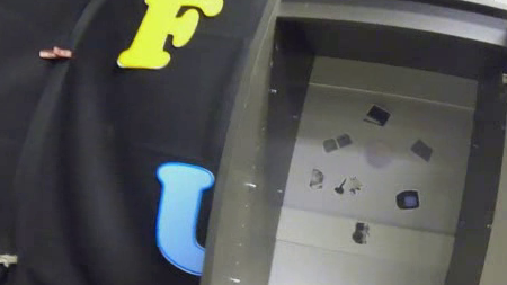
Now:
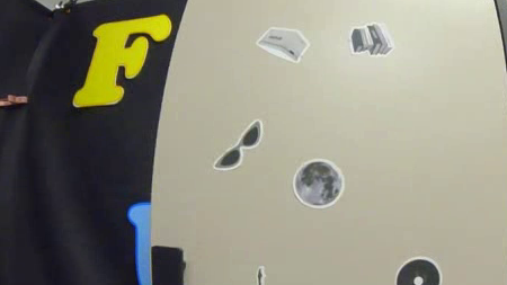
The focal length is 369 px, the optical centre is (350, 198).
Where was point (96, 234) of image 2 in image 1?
[121, 187]
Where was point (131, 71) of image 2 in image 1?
[179, 40]
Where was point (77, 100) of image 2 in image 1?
[121, 61]
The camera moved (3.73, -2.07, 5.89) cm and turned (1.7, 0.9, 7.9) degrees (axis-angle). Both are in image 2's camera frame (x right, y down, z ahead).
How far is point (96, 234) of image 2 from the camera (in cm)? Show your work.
Same point in image 1: (121, 187)
Lens distortion: too large to triangulate
Depth by eye: about 81.5 cm
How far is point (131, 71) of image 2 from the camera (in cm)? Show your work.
Same point in image 1: (179, 40)
Lens distortion: too large to triangulate
Depth by eye: about 87.4 cm
